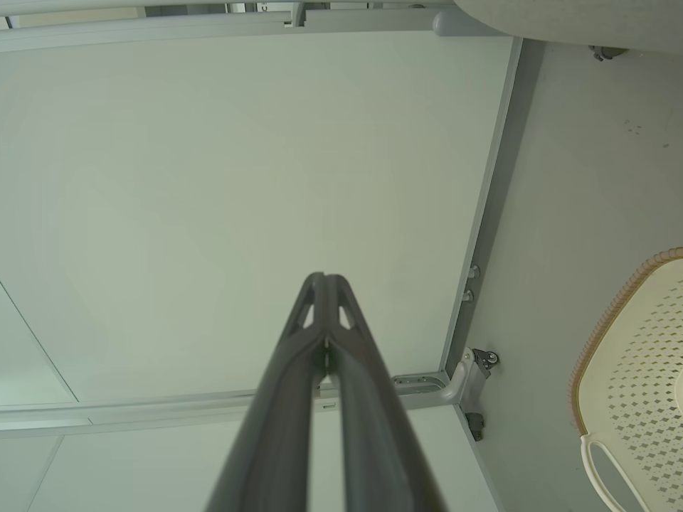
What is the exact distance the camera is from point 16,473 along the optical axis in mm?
817

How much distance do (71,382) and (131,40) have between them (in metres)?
0.96

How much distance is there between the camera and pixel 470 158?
780 millimetres

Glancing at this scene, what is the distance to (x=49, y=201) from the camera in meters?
0.69

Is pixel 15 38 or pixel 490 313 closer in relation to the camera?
pixel 15 38

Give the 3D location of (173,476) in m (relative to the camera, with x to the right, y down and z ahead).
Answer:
(-0.422, 0.554, 0.835)

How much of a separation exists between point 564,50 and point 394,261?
1.746 feet

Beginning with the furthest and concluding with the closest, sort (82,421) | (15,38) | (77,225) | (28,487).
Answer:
(82,421) → (28,487) → (77,225) → (15,38)

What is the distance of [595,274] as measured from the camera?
24.43 inches

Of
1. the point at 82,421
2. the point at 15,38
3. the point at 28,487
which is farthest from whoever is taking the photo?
the point at 82,421

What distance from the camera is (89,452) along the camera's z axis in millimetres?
872

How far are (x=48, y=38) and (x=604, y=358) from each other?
985mm

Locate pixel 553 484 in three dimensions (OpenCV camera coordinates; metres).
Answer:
(0.452, 0.488, 0.762)

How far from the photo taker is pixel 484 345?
3.286ft

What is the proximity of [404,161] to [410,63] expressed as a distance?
0.19m

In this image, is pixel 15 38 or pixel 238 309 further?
pixel 238 309

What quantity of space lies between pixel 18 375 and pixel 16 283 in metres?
0.36

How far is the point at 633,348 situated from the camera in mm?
441

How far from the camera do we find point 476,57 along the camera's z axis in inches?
26.36

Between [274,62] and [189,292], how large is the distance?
1.871 feet

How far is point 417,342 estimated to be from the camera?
1070 mm

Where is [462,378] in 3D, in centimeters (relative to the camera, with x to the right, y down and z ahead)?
(32.9, 33.5, 97.8)

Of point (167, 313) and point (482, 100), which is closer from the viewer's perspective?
point (482, 100)
